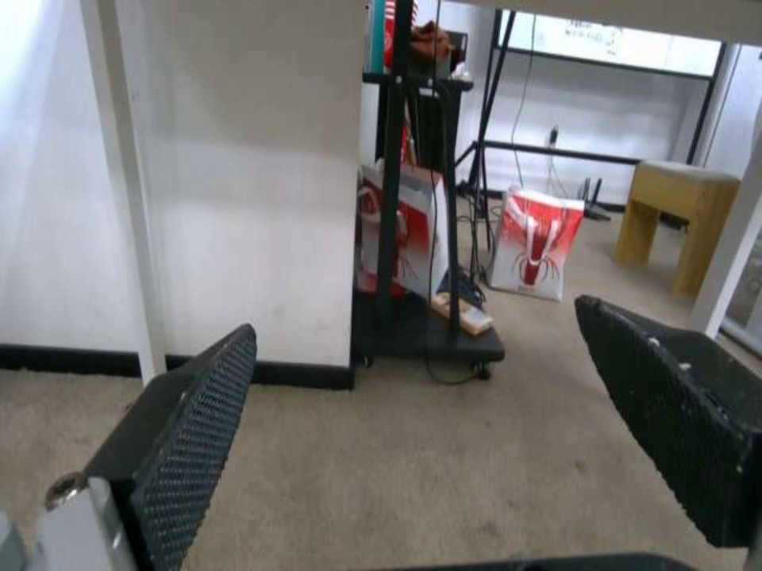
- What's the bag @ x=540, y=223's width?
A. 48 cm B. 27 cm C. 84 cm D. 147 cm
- B
